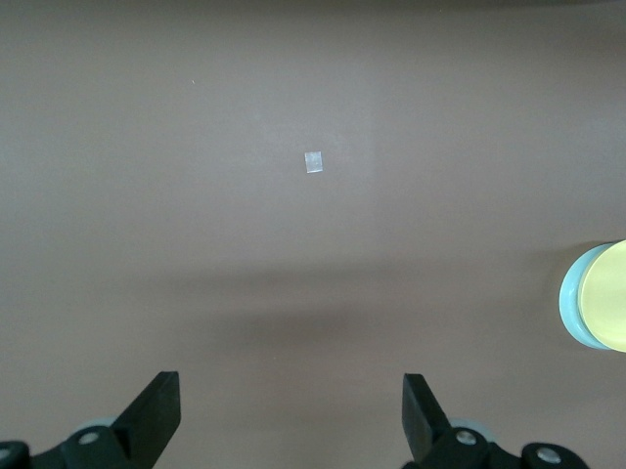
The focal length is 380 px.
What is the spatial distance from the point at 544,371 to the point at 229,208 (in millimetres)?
585

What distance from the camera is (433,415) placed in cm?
11.6

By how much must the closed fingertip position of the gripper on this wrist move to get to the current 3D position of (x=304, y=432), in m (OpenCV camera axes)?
(-0.008, 0.256, 0.455)

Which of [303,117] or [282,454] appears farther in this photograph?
[282,454]

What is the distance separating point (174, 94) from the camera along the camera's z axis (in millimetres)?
550

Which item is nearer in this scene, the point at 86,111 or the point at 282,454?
the point at 86,111

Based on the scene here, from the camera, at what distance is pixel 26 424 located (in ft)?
1.95

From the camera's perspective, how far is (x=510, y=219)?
599 millimetres

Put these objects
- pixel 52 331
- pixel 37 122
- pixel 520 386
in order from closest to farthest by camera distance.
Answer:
pixel 37 122 < pixel 52 331 < pixel 520 386

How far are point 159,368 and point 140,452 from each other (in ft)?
1.74

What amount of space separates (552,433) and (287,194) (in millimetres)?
606

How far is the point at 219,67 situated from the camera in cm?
55.0

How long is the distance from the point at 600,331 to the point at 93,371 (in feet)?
2.62

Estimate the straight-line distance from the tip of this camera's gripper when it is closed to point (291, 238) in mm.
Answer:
425

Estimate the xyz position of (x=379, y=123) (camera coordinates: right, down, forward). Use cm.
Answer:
(9.5, -17.4, 57.1)

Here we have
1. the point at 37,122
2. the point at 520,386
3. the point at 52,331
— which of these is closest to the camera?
the point at 37,122

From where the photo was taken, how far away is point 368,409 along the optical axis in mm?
621

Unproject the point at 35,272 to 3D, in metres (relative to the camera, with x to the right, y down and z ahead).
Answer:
(-0.424, 0.051, 0.568)

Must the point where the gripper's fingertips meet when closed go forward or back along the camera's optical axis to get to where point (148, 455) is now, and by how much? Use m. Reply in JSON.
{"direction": "back", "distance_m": 0.040}

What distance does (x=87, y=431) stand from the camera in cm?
10.5

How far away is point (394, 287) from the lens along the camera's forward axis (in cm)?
60.1

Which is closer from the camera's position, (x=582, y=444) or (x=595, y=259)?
(x=595, y=259)

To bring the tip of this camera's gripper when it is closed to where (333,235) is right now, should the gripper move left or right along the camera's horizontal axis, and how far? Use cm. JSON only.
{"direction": "right", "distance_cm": 3.7}

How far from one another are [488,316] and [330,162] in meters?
0.36

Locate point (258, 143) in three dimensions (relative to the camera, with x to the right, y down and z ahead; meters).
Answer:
(-0.085, -0.143, 0.565)

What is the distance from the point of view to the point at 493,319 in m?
0.62

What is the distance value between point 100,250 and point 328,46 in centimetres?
45.8
